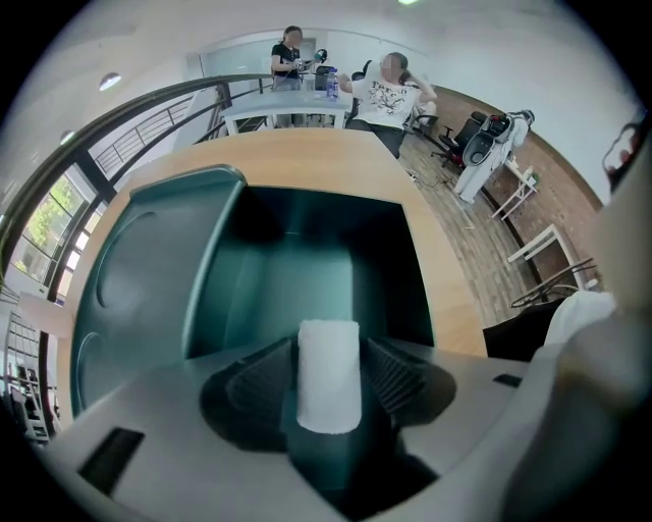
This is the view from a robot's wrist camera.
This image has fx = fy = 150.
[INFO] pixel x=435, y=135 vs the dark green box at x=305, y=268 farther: Pixel x=435, y=135.
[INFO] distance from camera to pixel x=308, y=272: 0.17m.
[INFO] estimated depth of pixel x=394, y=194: 0.23m.
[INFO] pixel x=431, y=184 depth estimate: 1.65m.
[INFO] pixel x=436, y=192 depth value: 1.58m.
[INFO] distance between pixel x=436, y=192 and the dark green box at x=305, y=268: 2.16m.
